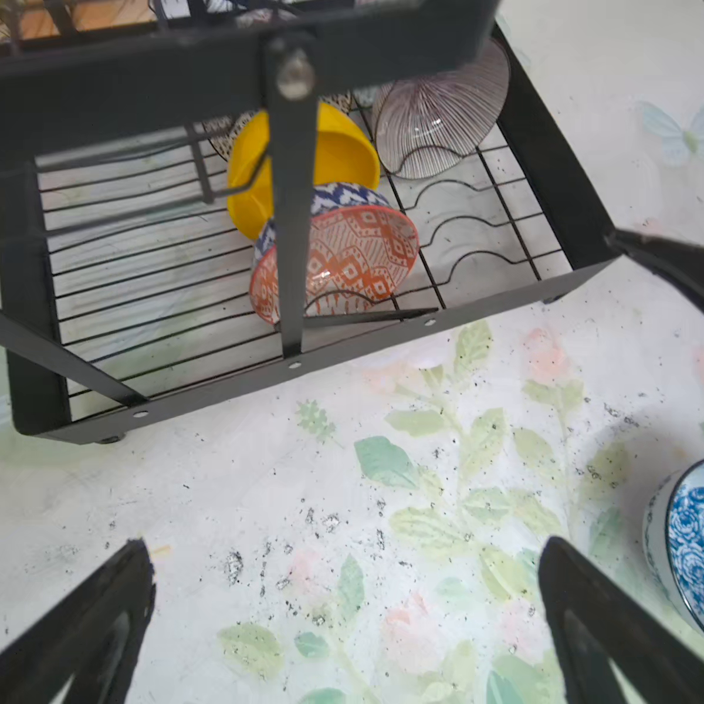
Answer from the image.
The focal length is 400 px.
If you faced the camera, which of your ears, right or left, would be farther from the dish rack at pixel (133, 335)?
Left.
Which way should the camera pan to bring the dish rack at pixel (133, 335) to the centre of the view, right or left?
Left.
